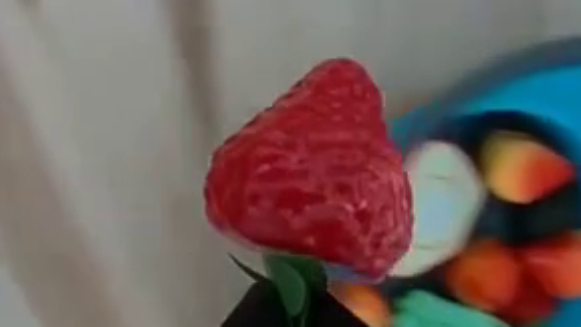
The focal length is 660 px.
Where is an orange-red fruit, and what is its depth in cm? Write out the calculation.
Location: (527, 168)
Endpoints: (483, 150), (553, 189)
Span in the image = sqrt((553 - 483)^2 + (189 - 150)^2) = 80 px
Physical span ≈ 3.4 cm
Depth = focal length * physical span / span in the image = 660 * 3.4 / 80 = 28.1 cm
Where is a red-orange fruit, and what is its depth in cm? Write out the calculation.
Location: (481, 275)
Endpoints: (458, 299), (512, 254)
Span in the image = sqrt((512 - 458)^2 + (299 - 254)^2) = 70 px
Physical span ≈ 3.3 cm
Depth = focal length * physical span / span in the image = 660 * 3.3 / 70 = 31.1 cm
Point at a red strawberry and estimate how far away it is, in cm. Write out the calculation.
Location: (307, 178)
Endpoints: (235, 134), (406, 182)
Span in the image = sqrt((406 - 235)^2 + (182 - 134)^2) = 178 px
Physical span ≈ 2.7 cm
Depth = focal length * physical span / span in the image = 660 * 2.7 / 178 = 10.0 cm
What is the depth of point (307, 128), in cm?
9.9
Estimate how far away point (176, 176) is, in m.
0.312
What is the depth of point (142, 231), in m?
0.316
